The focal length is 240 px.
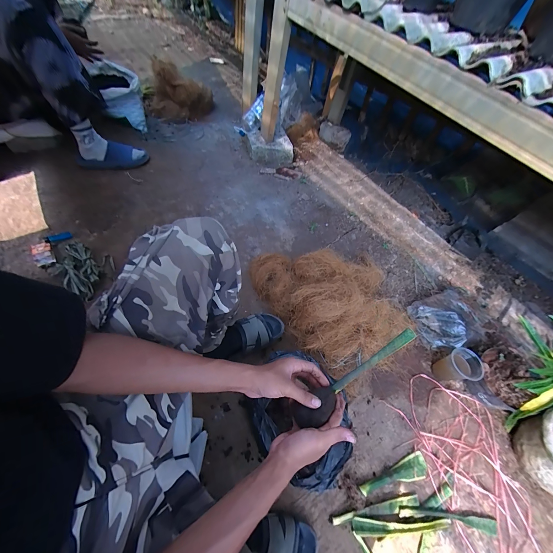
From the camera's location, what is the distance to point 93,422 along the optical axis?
336mm

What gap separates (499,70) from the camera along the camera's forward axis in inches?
20.36

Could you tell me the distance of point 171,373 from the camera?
0.353 m

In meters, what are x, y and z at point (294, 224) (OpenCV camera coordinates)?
(0.080, -0.228, 1.065)

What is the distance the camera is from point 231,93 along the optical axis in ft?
5.074

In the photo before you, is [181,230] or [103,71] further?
[103,71]

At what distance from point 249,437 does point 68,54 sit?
1285 mm

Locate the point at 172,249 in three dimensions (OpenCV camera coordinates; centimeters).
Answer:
(-15.8, -4.1, 37.1)

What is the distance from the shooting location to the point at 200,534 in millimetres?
287

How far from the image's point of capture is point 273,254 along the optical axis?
2.886 ft

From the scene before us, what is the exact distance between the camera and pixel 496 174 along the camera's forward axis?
1.064 metres

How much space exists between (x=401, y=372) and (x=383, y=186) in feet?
2.918

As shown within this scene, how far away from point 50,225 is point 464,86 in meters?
1.328

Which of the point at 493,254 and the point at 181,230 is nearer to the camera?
the point at 181,230

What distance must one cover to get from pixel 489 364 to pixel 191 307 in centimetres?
83.9

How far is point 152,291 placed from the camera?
36.4cm

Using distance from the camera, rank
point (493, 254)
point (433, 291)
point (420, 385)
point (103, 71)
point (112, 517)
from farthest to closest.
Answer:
point (103, 71), point (493, 254), point (433, 291), point (420, 385), point (112, 517)

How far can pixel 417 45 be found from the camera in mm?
584

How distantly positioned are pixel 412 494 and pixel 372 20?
4.045 feet

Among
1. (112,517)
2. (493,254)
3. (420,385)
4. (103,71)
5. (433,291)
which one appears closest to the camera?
(112,517)

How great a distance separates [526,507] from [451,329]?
457 millimetres

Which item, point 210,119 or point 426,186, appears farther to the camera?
point 210,119

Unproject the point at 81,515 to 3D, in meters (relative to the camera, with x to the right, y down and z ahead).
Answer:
(-0.213, 0.262, 0.267)
